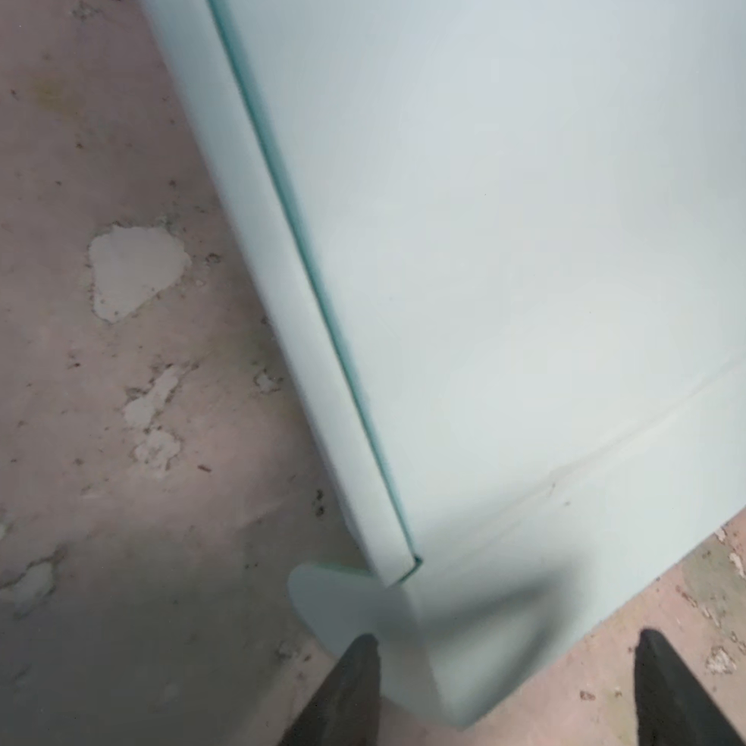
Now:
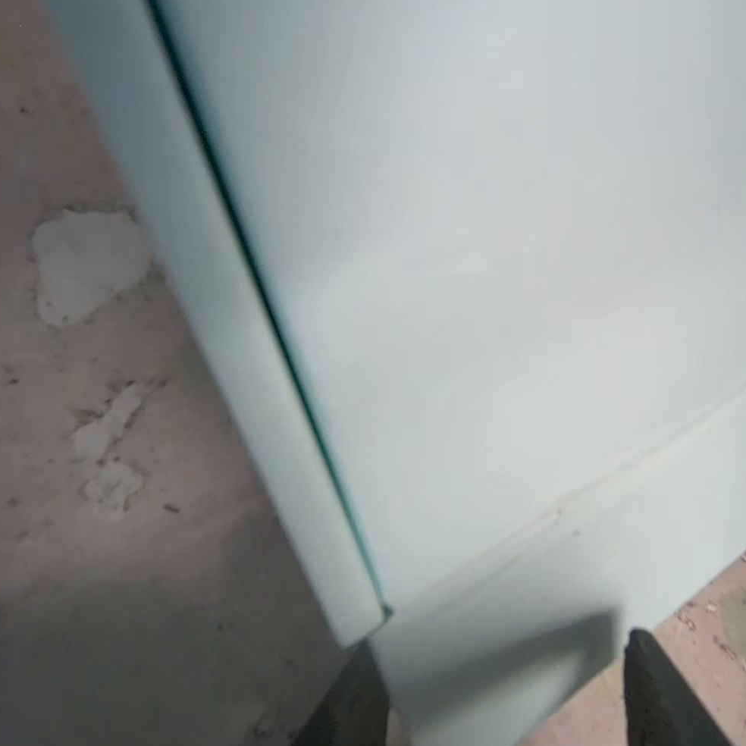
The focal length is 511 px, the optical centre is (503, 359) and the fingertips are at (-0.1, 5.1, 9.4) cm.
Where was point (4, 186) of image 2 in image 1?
[65, 207]
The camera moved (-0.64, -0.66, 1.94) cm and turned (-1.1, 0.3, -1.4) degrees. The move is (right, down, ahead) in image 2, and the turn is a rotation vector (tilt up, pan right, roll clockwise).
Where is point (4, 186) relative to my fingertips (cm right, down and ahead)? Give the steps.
In image 1: (65, 207)
Lens distortion: small
With the camera's turn undone = (65, 207) rotated by (1.1, -0.3, 1.4) degrees = (62, 185)
Parallax in x = 62 - 4 = 58 px
Pixels from centre = 62 - 503 = -441 px
Depth = (focal length * move right - pixels from centre * move ahead) / parallax = (511 * (-0.64) - (-441) * 1.94) / 58 = (-327.04 - (-855.54)) / 58 = 528.5 / 58 = 9.1 cm
Right of the camera = (x - centre x) * depth / focal length = (4 - 503) * 9.1 / 511 = -8.9 cm
Down from the camera = (y - centre y) * depth / focal length = (186 - 359) * 9.1 / 511 = -3.1 cm
Offset = (right, down, depth) - fingertips = (-8.9, -3.1, 9.1) - (-0.1, 5.1, 9.4) = (-8.8, -8.2, -0.3) cm
Between the fingers? no
